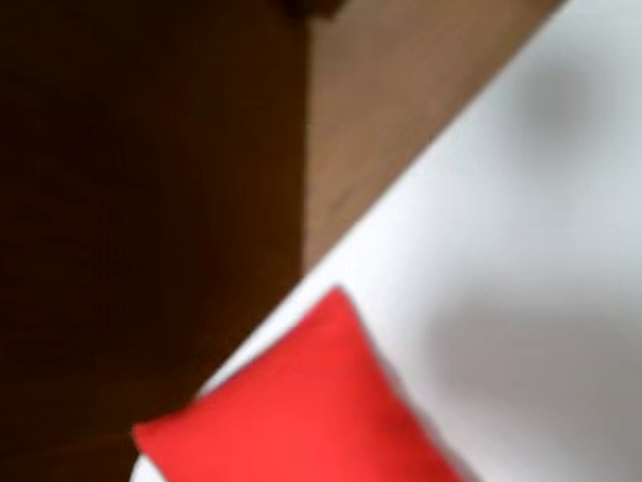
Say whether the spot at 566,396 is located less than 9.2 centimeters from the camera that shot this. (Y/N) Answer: N
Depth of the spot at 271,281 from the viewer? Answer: approximately 72.7 centimeters
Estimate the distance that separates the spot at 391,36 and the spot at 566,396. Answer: approximately 70.8 centimeters
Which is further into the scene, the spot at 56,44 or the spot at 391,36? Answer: the spot at 391,36
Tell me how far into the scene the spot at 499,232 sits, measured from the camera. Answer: approximately 19.3 centimeters
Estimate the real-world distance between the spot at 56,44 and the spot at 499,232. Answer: approximately 37.0 centimeters
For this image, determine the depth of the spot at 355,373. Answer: approximately 19.0 centimeters
